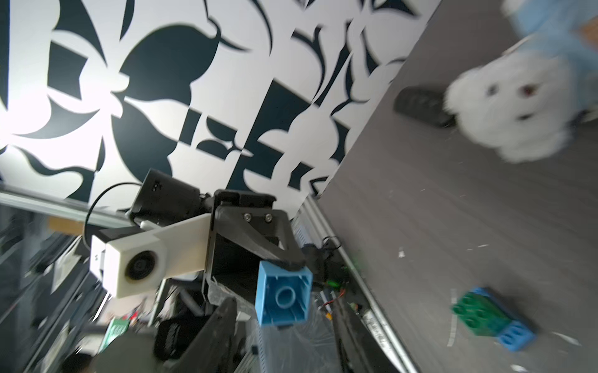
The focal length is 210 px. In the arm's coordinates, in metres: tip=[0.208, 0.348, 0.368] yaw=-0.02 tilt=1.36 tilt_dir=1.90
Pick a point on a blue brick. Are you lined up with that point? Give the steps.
Blue brick: pixel (515, 336)
Where the gripper would land if lowered straight down: (555, 353)
Offset right in the picture ≈ -0.019 m
Offset up in the picture ≈ 0.016 m
Picture right, in the arm's axes = (cos(yaw), sin(yaw)) = (cos(-0.02), sin(-0.02)) = (1.000, -0.020)
Picture up, in the arm's axes = (-sin(yaw), cos(yaw)) = (0.020, 1.000)
Move = offset right × picture right + offset up × picture up = -0.019 × (1.000, -0.020) + 0.016 × (0.020, 1.000) = (-0.019, 0.016) m
Goal = tip + move = (0.208, 0.348) + (-0.019, 0.016) = (0.189, 0.364) m
Distance to move = √((-0.019)² + 0.016²) = 0.025 m
Lined up (within 0.02 m)? 0.025 ≥ 0.02, so no
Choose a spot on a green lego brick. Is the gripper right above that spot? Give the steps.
Green lego brick: pixel (480, 315)
Where the gripper would land if lowered straight down: (555, 353)
Offset right in the picture ≈ -0.027 m
Offset up in the picture ≈ 0.031 m
Picture right, in the arm's axes = (cos(yaw), sin(yaw)) = (cos(-0.02), sin(-0.02)) = (1.000, -0.020)
Picture up, in the arm's axes = (-sin(yaw), cos(yaw)) = (0.020, 1.000)
Move = offset right × picture right + offset up × picture up = -0.027 × (1.000, -0.020) + 0.031 × (0.020, 1.000) = (-0.026, 0.032) m
Goal = tip + move = (0.208, 0.348) + (-0.026, 0.032) = (0.182, 0.380) m
Distance to move = √((-0.026)² + 0.032²) = 0.041 m
Lined up (within 0.02 m)? 0.041 ≥ 0.02, so no
